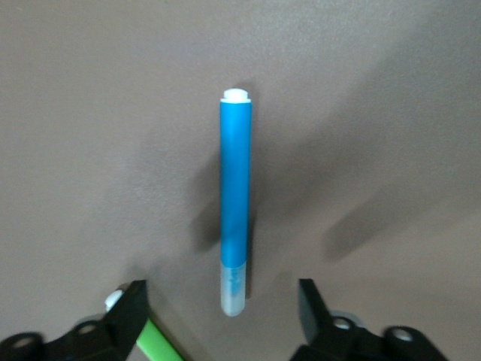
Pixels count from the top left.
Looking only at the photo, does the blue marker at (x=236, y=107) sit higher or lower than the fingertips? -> higher
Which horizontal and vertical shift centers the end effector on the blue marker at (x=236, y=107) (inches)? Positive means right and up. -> [0.3, 3.8]
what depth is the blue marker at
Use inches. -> 5.4
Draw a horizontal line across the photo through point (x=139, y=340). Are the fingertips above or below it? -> above
